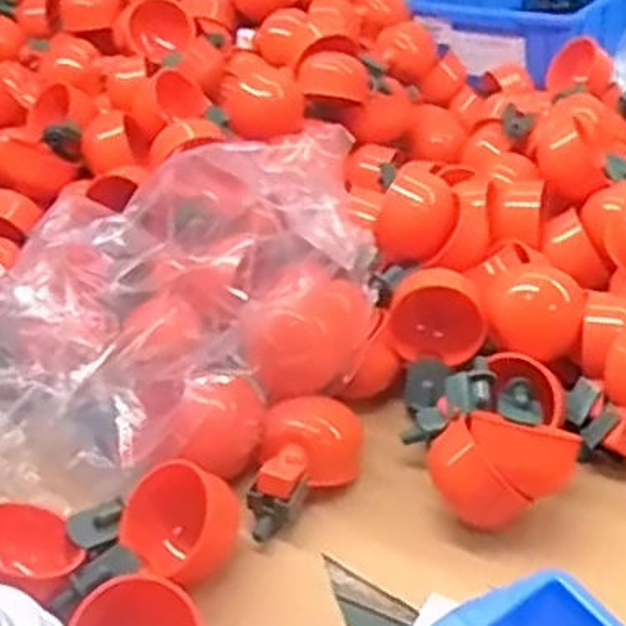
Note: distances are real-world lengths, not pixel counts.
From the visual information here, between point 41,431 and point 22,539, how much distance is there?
66mm

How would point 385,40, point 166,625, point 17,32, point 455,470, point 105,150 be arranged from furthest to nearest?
point 17,32 → point 385,40 → point 105,150 → point 455,470 → point 166,625

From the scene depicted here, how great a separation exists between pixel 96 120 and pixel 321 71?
0.198 m

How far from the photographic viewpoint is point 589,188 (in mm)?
676

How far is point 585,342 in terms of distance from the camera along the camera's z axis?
574 mm

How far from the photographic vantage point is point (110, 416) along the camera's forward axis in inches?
22.52

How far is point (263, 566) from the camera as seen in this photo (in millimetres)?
523

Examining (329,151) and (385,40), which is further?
(385,40)

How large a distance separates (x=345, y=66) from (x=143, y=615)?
0.512m

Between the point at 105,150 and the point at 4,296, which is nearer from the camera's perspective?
the point at 4,296

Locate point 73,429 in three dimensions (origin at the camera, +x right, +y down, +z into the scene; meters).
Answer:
(-0.145, 0.071, 0.575)

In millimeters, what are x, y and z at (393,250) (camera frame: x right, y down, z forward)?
(56, -43, 631)

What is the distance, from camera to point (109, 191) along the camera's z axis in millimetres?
717

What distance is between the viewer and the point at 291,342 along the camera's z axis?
0.541 meters

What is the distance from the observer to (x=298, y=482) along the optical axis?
0.534 m

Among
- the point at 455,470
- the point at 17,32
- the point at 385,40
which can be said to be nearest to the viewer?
the point at 455,470

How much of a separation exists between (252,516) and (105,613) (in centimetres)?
10.5

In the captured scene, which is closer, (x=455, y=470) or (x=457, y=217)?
(x=455, y=470)

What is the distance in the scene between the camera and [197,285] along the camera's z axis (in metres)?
0.637

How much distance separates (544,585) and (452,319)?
23.8 centimetres

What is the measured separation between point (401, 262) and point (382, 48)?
0.361 meters

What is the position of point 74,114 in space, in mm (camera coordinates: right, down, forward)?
(-210, -176, 829)

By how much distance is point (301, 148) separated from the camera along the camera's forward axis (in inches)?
19.02
